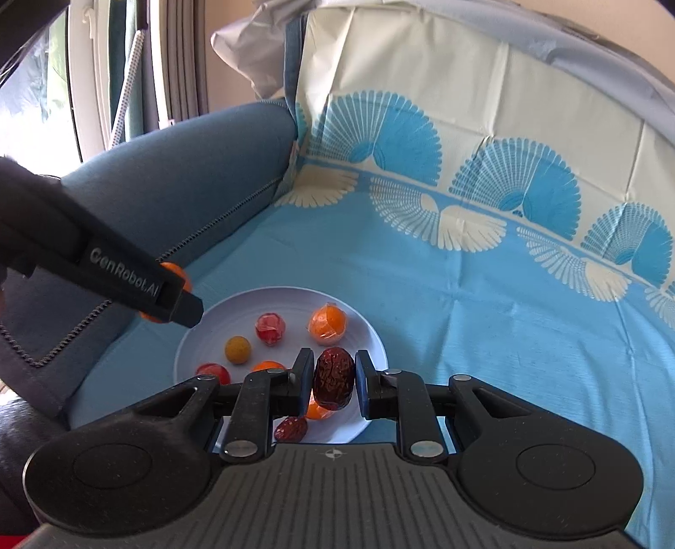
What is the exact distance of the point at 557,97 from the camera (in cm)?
39.6

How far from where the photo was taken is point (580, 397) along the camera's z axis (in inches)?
10.66

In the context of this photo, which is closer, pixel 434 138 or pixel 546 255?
pixel 546 255

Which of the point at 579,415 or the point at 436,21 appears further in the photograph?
the point at 436,21

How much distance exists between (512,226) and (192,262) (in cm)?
55.1

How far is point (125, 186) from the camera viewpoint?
298mm

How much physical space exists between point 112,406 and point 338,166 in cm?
55.1

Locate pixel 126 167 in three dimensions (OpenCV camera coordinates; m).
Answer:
(-0.256, -0.141, 0.308)

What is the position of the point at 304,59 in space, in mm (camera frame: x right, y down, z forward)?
(-65, -468, 540)

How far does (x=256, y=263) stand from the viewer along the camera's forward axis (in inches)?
16.29

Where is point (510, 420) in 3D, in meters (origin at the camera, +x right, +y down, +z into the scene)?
(0.041, 0.032, 0.061)

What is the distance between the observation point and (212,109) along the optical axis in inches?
35.04

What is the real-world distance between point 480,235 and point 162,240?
0.493 m

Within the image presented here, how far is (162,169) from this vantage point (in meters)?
0.343

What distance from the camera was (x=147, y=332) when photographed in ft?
0.978

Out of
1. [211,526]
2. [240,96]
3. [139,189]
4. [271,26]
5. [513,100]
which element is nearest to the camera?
[211,526]

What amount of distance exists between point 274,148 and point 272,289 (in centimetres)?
31.7

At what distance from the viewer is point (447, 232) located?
51.2cm

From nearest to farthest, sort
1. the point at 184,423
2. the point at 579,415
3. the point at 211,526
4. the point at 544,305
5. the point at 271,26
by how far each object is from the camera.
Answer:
1. the point at 211,526
2. the point at 184,423
3. the point at 579,415
4. the point at 544,305
5. the point at 271,26

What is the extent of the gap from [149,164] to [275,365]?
29.6 centimetres

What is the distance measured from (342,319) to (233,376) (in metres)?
0.121

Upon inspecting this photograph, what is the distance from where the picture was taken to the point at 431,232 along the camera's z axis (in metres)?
0.507
